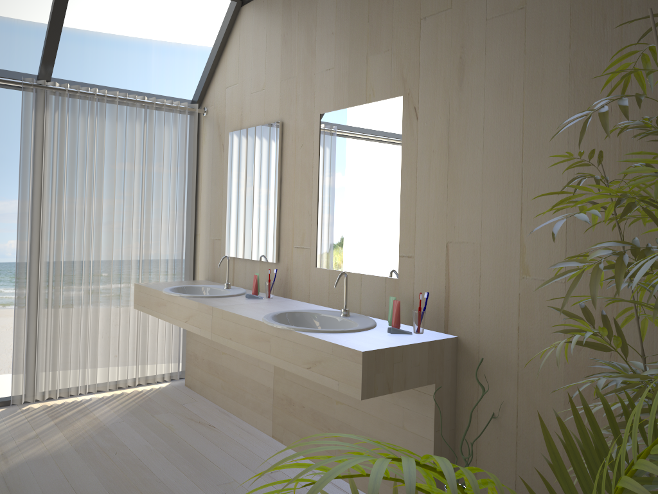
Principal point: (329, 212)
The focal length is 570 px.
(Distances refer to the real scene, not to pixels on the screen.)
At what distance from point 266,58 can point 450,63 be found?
1576mm

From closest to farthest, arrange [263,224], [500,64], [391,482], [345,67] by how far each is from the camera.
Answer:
[500,64] < [391,482] < [345,67] < [263,224]

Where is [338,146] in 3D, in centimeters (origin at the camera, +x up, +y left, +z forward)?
(35, -5, 307)

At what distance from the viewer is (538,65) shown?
2.13 metres

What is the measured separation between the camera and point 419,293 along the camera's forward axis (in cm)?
257

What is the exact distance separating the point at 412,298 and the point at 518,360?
584 mm

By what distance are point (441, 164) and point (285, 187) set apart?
4.03ft

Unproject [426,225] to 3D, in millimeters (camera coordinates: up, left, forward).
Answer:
(-56, -436, 2546)

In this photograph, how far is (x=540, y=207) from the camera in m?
2.10

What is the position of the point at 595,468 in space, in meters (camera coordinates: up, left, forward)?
(-0.40, -0.41, 0.88)

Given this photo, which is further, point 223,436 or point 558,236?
point 223,436

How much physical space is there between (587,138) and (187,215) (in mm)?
3068

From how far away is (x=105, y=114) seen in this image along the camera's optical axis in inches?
153

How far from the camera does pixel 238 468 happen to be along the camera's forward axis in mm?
2833

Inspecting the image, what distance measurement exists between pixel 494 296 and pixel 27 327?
2986mm

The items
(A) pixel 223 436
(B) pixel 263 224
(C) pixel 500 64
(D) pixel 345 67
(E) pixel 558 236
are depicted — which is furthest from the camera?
(B) pixel 263 224

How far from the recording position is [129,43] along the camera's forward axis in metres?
13.6

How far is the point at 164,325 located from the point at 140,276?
15.9 inches

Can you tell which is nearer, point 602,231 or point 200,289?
point 602,231

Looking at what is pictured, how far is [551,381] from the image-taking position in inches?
80.6

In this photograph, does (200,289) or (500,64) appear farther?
(200,289)

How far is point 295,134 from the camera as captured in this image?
11.1 feet

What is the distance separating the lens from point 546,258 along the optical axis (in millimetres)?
2077
